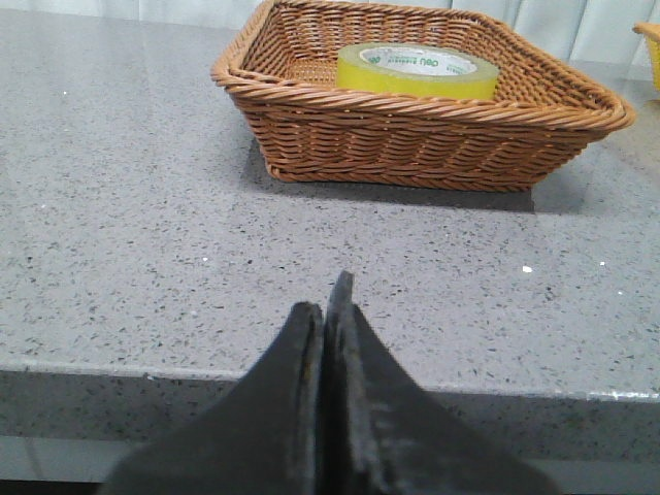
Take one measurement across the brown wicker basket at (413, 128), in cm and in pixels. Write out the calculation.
True size ≈ 22.9 cm
Opposite edges: (221, 87), (630, 106)
Size in pixels = √((630 - 221)² + (106 - 87)²) = 409 px
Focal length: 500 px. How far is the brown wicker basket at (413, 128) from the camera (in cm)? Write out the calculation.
Distance from the camera = focal length · true size / size in pixels = 500 · 22.9 / 409 = 28.0 cm
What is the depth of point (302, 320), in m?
0.109
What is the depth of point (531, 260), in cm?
26.4
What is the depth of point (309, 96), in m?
0.258
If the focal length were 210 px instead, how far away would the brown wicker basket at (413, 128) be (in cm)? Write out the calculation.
Distance from the camera = focal length · true size / size in pixels = 210 · 22.9 / 409 = 11.8 cm
